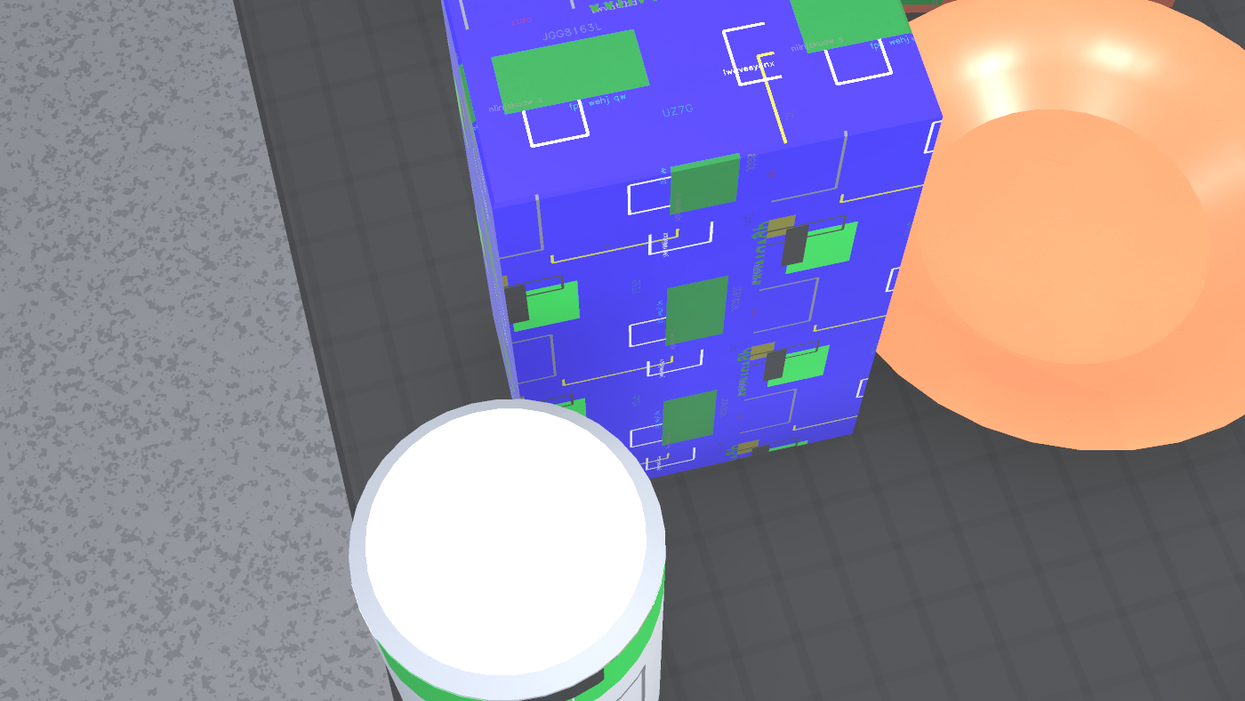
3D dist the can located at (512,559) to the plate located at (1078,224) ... 24.4 centimetres
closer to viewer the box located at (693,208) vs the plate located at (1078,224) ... the box
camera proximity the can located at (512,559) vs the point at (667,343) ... the can located at (512,559)
